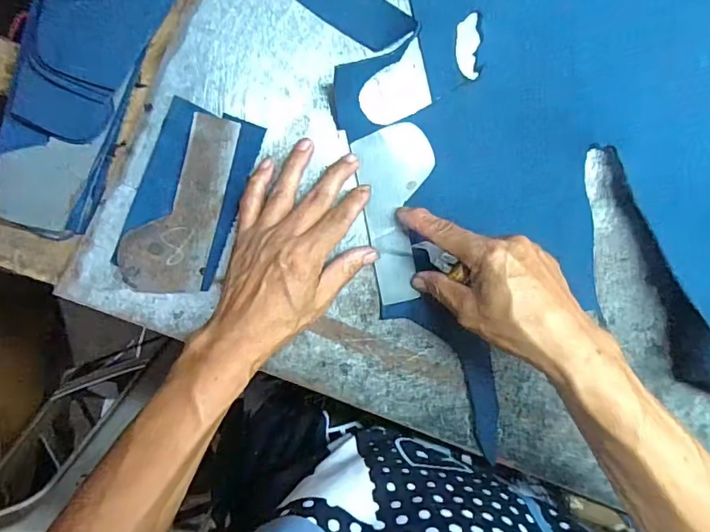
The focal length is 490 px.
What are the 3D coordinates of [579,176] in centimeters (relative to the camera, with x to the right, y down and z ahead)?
(18.4, -7.4, 39.3)

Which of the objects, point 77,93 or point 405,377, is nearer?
point 77,93

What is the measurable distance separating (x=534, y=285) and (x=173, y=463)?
10.24 inches

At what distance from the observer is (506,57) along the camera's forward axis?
38.1cm

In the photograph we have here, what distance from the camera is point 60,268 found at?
0.380m

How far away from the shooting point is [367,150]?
38.2cm

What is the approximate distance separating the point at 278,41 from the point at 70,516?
0.346 metres

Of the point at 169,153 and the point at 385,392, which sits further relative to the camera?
the point at 385,392

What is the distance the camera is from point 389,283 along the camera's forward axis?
40.1cm

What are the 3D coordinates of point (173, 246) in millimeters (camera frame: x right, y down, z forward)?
(-139, -15, 377)

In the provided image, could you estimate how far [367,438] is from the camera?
40.0 centimetres

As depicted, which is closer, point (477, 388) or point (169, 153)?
point (169, 153)

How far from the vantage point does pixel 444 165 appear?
0.393m

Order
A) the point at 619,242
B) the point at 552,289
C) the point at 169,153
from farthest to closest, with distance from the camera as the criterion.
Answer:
1. the point at 619,242
2. the point at 169,153
3. the point at 552,289

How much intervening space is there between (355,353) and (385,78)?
0.739 ft

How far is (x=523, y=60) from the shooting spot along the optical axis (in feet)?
1.251

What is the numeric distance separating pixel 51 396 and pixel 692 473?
4.250ft

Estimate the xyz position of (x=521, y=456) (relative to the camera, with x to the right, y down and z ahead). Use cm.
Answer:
(14.5, 16.6, 42.7)

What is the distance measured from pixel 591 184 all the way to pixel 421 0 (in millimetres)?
203

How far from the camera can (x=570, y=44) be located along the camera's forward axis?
38.0 centimetres

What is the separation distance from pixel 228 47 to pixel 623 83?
1.036 feet

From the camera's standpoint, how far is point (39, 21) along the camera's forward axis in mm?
329

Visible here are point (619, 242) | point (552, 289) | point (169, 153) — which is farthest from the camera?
point (619, 242)
